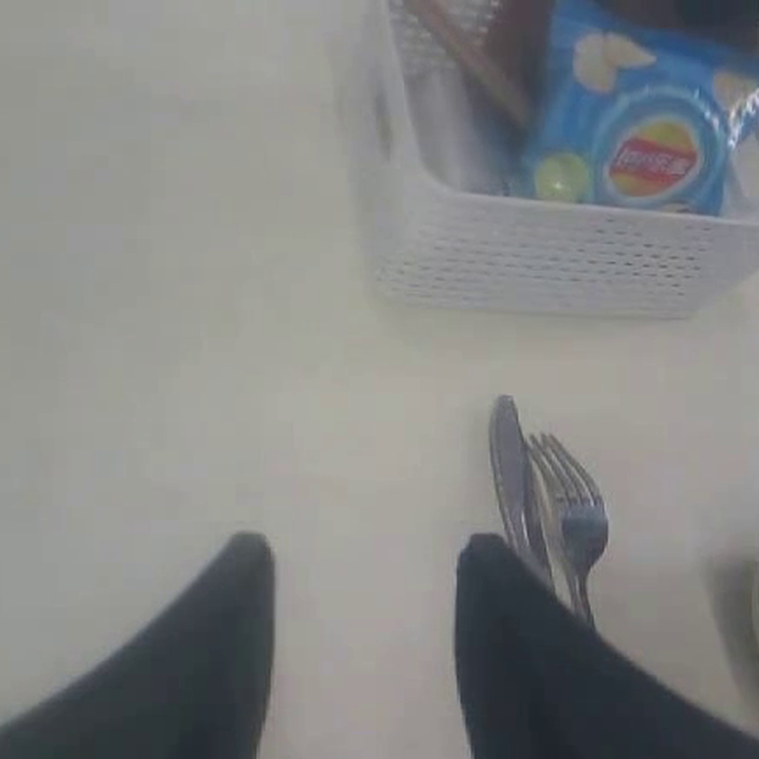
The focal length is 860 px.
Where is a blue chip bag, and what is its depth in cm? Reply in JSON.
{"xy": [647, 113], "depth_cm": 37.9}
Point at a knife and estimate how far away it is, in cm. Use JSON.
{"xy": [513, 482], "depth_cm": 38.8}
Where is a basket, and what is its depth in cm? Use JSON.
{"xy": [448, 246], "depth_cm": 37.2}
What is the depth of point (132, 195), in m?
0.418
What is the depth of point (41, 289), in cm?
37.7
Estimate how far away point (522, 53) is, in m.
0.414
